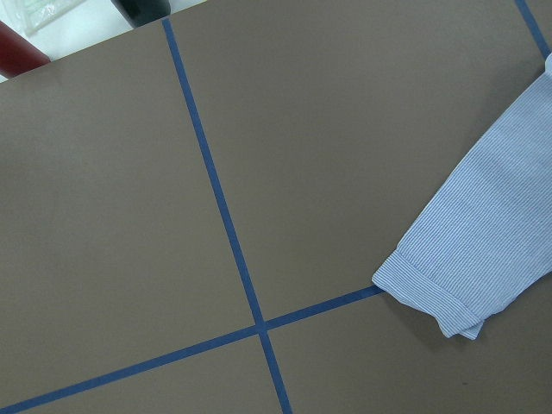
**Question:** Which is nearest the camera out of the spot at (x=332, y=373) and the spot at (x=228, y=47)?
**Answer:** the spot at (x=332, y=373)

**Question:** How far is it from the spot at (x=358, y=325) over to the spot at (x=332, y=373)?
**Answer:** roughly 57 mm

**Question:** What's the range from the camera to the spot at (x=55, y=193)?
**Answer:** roughly 489 mm

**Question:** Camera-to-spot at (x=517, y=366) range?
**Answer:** roughly 401 mm

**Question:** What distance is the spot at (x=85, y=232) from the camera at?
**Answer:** roughly 477 mm

